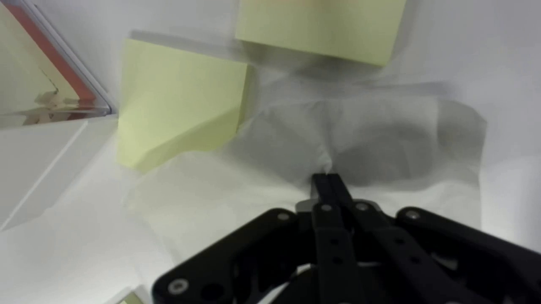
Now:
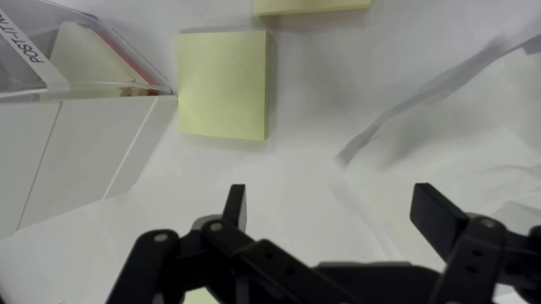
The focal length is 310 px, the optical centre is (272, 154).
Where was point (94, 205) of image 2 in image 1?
out of view
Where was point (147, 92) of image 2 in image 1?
[74, 110]
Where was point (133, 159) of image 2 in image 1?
[47, 185]
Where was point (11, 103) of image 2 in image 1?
out of view
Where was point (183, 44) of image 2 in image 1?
[133, 52]
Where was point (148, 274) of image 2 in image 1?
on the gripper
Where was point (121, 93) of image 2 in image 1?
[30, 119]
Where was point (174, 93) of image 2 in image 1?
[114, 111]
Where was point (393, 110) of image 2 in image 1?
[385, 188]
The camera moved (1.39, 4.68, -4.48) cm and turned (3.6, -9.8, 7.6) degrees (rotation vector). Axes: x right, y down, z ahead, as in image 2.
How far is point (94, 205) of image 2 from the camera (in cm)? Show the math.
Match in image 1: out of view, so can't triangulate
Depth by eye ≈ 33.9 cm
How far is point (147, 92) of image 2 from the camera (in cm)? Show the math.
Match in image 1: (74, 110)
Lens distortion: small
Corrected for the turn = (74, 110) rotated by (-3.6, 9.8, -7.6) degrees = (140, 153)
Parallax in y = 153 − 92 = 61 px
Pixels from centre = 153 − 154 = -1 px
Depth = (focal length × move down − pixels from centre × move ahead) ÷ parallax = (310 × 4.68 − (-1) × (-4.48)) ÷ 61 = (1450.8 − 4.48) ÷ 61 = 1446.32 ÷ 61 = 23.7 cm
